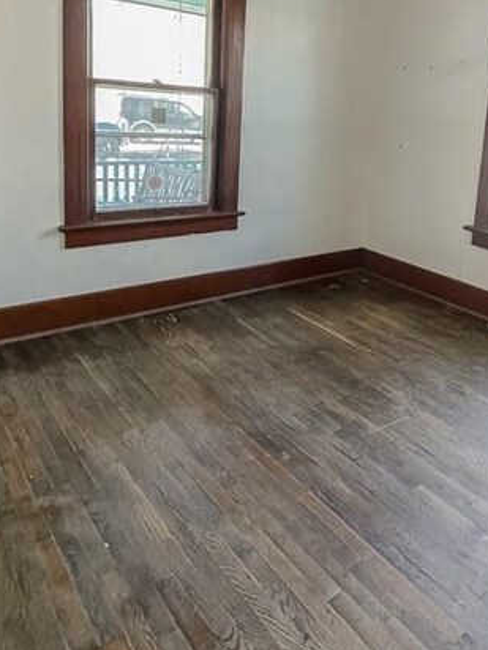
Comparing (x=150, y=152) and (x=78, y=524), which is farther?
(x=150, y=152)

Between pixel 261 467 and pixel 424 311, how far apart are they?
1926 mm

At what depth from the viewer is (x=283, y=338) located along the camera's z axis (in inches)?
129

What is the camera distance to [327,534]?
192 cm

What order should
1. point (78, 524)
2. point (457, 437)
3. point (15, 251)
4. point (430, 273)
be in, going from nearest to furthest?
point (78, 524) < point (457, 437) < point (15, 251) < point (430, 273)

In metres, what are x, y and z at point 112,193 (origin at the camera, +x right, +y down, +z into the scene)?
(-0.76, -0.81, 3.32)

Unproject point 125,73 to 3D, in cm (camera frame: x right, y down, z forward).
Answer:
(-67, -145, 305)

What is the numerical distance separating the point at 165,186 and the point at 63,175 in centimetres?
61

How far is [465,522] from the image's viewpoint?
1.94 metres

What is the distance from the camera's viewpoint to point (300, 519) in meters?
1.98

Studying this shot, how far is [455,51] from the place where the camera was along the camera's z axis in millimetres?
3276

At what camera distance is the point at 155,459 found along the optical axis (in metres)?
2.29

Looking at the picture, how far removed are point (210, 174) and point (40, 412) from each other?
5.78 feet

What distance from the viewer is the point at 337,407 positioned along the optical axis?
8.51ft

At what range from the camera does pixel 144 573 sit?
1.83m

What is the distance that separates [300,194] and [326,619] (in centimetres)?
290

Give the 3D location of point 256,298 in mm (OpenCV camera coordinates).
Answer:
(107, -215, 3864)

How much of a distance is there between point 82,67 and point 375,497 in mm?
2519

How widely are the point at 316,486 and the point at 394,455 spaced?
37 cm

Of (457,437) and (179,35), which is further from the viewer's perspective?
(179,35)

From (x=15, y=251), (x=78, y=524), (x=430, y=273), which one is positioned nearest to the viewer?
(x=78, y=524)

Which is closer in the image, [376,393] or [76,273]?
[376,393]

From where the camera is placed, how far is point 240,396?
2695mm
